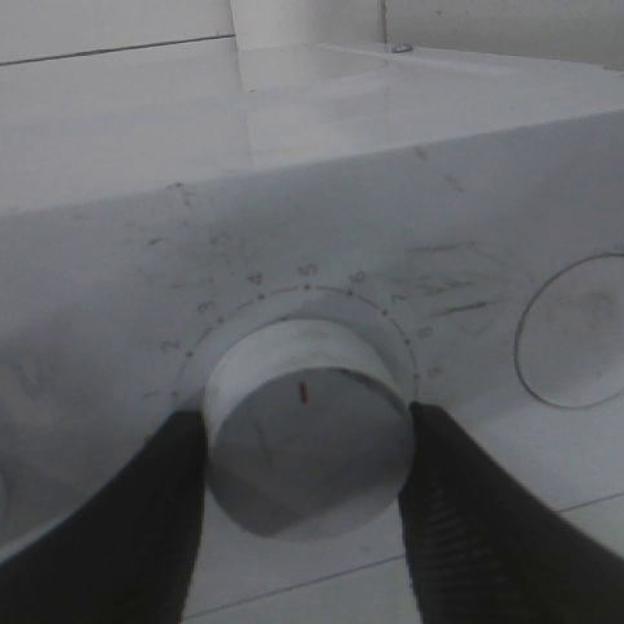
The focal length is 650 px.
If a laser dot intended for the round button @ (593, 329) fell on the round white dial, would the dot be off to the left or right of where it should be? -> left
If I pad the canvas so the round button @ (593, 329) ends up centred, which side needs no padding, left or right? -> left
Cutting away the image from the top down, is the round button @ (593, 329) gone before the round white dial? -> yes
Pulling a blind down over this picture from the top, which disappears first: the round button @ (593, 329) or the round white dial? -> the round button
